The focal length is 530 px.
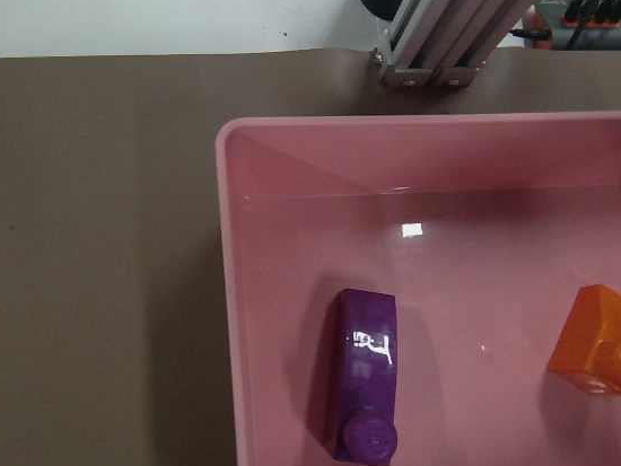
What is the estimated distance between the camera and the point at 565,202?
377mm

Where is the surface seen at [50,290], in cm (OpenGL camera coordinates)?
(-15.9, -3.5, -31.6)

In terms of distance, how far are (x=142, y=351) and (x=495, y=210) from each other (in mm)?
251

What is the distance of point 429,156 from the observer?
30.3cm

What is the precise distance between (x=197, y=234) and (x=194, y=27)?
24.8cm

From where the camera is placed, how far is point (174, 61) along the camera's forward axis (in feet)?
1.18

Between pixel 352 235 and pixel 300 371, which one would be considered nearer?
pixel 300 371

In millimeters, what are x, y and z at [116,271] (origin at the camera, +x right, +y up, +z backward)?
(-120, -24, -324)

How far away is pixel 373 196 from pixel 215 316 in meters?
0.13

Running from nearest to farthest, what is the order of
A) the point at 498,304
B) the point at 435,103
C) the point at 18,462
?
the point at 18,462 < the point at 498,304 < the point at 435,103

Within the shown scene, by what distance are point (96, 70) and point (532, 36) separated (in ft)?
1.31

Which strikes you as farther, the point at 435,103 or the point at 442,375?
the point at 435,103

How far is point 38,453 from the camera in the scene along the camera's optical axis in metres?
0.30

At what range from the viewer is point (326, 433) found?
30.9 centimetres

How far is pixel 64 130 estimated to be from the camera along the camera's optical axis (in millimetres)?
338

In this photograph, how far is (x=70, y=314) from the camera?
1.032 feet

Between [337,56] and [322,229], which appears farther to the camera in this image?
[337,56]

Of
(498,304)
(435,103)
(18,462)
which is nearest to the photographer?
(18,462)

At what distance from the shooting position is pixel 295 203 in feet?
1.14

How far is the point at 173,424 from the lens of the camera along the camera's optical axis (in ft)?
1.02

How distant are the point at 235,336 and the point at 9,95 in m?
0.24

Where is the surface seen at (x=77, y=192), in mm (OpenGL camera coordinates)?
(-148, 26, -331)

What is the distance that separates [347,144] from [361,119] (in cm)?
2.2
